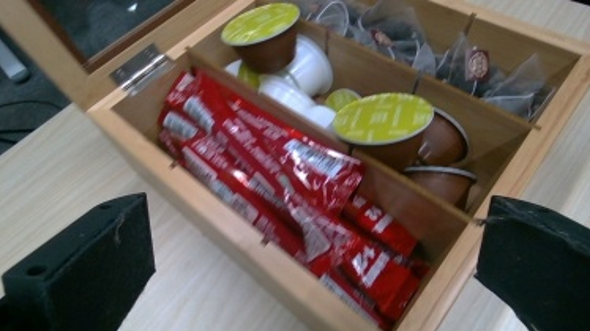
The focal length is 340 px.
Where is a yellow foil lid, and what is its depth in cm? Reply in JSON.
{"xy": [387, 117], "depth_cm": 18.7}
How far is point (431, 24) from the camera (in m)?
0.251
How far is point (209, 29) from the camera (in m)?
0.247
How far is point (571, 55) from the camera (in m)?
0.207
